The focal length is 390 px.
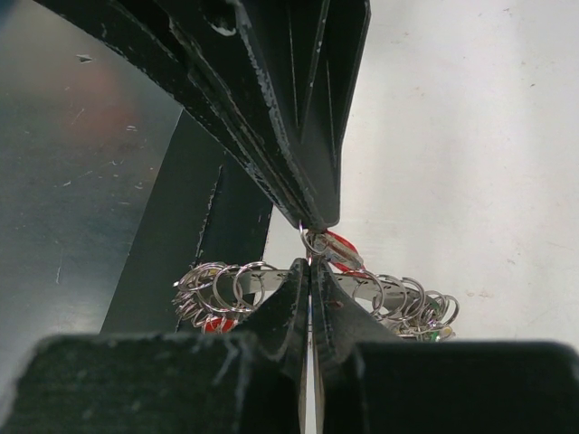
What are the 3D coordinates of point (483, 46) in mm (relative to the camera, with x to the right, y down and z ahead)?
(242, -212, 470)

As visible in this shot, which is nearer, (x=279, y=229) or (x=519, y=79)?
(x=279, y=229)

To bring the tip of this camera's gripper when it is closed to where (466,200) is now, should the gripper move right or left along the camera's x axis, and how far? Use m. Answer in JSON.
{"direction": "right", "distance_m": 0.167}

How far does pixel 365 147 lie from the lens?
415mm

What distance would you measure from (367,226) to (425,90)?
0.191 m

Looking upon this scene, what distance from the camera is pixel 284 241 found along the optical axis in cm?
37.5

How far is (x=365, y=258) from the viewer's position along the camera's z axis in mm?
358

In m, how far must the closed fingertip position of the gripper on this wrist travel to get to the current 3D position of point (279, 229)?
0.234

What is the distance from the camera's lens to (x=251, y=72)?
0.334ft

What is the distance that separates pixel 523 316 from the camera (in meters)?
0.321

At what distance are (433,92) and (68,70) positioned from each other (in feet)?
1.483

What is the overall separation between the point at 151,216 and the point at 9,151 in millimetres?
197

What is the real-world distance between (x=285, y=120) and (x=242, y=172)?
0.305m

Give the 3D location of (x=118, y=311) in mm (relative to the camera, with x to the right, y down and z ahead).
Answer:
(-153, 85, 360)

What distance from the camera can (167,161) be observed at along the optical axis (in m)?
0.430

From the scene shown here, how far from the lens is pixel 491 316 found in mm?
323

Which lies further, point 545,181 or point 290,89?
point 545,181

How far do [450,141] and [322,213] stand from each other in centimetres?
32.5

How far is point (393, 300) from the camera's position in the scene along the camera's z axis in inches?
7.29

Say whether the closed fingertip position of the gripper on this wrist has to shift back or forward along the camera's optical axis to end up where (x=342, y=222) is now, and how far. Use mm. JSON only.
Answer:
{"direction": "forward", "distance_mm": 228}

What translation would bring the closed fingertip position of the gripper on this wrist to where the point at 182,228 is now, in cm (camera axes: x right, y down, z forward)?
(-11.3, -0.8, 24.3)

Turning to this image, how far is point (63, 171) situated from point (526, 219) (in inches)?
18.90

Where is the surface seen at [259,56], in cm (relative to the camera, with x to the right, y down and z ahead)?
(-0.8, -4.1, 10.0)

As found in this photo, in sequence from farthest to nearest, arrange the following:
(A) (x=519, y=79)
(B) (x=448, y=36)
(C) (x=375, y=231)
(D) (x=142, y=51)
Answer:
(B) (x=448, y=36) > (A) (x=519, y=79) > (C) (x=375, y=231) > (D) (x=142, y=51)

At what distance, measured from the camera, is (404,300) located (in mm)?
185

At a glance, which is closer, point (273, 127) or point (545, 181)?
point (273, 127)

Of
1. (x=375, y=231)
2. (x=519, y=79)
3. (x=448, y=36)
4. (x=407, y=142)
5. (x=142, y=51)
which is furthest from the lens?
(x=448, y=36)
